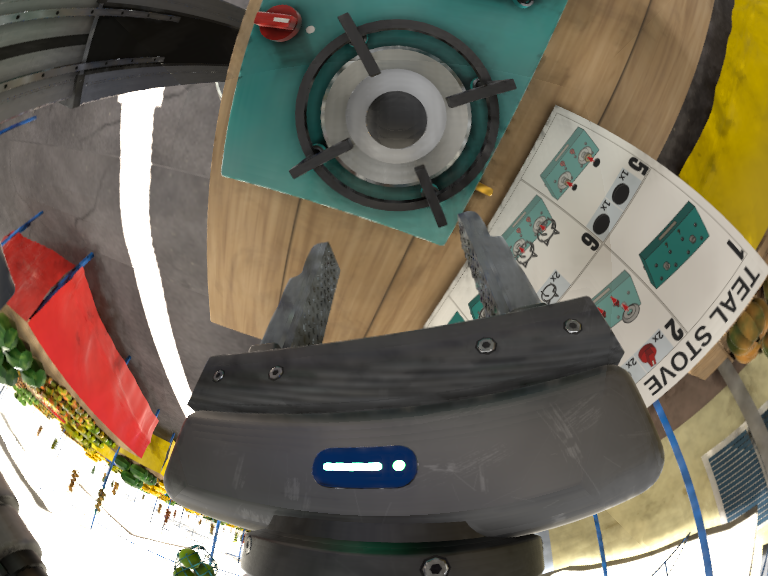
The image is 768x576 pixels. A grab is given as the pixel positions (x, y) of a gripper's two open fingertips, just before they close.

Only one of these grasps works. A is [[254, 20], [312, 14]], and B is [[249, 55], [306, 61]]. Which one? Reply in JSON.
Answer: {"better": "A", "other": "misses"}

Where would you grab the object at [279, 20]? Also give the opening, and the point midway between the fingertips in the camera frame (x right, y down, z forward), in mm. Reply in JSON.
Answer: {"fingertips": [[264, 49], [301, 0]], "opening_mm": 57, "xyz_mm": [-90, -232, 169]}

